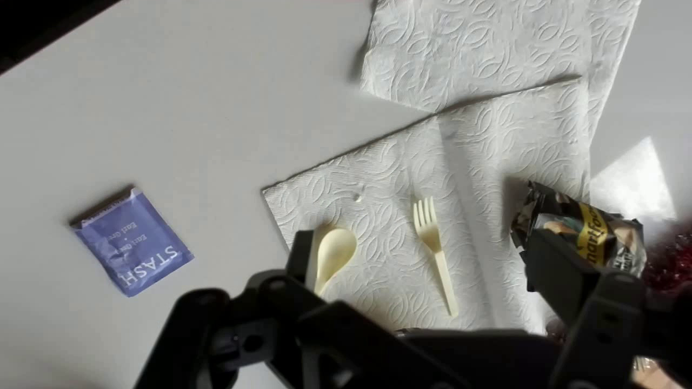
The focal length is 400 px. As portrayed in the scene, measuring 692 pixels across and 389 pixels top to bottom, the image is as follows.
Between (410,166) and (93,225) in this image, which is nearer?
(93,225)

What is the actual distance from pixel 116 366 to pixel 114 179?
172 mm

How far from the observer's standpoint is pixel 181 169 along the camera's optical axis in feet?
1.09

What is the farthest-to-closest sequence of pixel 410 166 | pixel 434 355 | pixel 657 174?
pixel 657 174
pixel 410 166
pixel 434 355

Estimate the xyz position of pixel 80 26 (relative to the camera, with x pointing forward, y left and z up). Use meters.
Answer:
(0.290, 0.196, 0.125)

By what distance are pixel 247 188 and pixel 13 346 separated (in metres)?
0.23

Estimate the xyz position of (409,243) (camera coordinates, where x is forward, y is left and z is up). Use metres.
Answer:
(0.410, -0.062, -0.048)

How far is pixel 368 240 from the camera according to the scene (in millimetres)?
396

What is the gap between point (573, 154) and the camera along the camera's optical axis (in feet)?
1.40

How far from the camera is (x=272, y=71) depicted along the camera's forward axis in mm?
333

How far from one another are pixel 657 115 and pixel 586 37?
0.14 m

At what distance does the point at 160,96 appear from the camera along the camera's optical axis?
31.5 cm

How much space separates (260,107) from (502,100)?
9.23 inches

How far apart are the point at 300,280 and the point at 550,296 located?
0.09 metres

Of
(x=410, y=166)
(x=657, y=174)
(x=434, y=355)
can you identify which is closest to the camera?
(x=434, y=355)

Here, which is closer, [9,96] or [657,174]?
[9,96]

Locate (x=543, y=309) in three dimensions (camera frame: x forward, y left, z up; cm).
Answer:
(46.1, -22.6, -13.1)

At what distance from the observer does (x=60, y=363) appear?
34.3 centimetres

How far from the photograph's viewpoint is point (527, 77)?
397 millimetres

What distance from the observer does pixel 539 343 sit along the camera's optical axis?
9.3 cm

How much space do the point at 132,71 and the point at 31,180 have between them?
0.11 m

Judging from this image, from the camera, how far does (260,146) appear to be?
34.5cm
